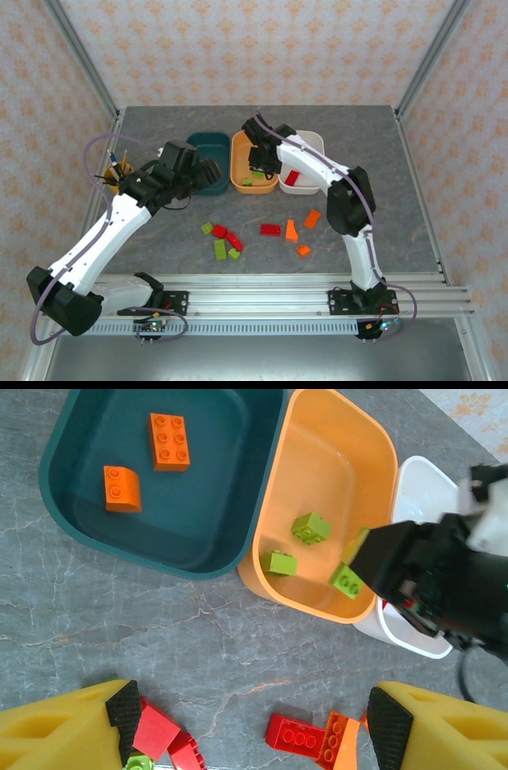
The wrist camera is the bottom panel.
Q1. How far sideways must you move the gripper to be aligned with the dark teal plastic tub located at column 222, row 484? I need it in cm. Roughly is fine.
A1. left by 4 centimeters

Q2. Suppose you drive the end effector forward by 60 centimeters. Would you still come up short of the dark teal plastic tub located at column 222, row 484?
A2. no

